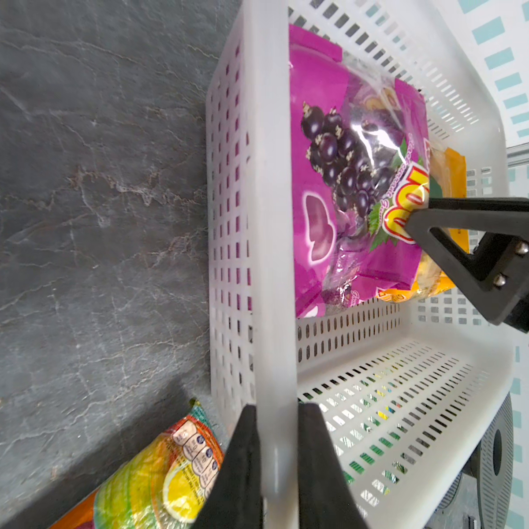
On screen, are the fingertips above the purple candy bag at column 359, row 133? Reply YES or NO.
NO
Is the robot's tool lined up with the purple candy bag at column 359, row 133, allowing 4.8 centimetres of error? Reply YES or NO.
NO
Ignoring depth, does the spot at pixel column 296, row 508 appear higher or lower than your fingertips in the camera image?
lower
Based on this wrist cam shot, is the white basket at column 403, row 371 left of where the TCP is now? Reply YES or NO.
NO
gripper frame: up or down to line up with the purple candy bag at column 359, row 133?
up
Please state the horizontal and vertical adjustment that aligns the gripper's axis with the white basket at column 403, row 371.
right 11.5 centimetres / down 12.2 centimetres
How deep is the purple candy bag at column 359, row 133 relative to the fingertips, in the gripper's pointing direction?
approximately 11.1 centimetres
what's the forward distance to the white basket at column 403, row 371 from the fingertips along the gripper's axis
approximately 13.4 centimetres
